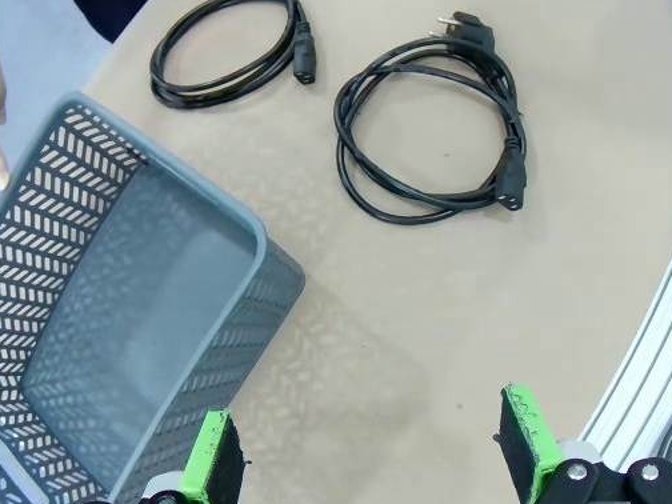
* **range to the surface at (154,392):** 39 centimetres
* **camera-to-surface at (108,26) distance:** 76 centimetres
* **camera range to the surface at (268,192):** 40 centimetres
* **closer to viewer the surface at (587,214) vs the surface at (374,90):** The surface at (587,214)
* **d(the surface at (587,214), the surface at (268,192)):** 26 centimetres
* **estimated 3D distance, the surface at (374,90) to the surface at (484,428):** 29 centimetres
* **the surface at (484,428) depth value:** 34 centimetres
* **the surface at (154,392) / the surface at (108,26) distance:** 70 centimetres
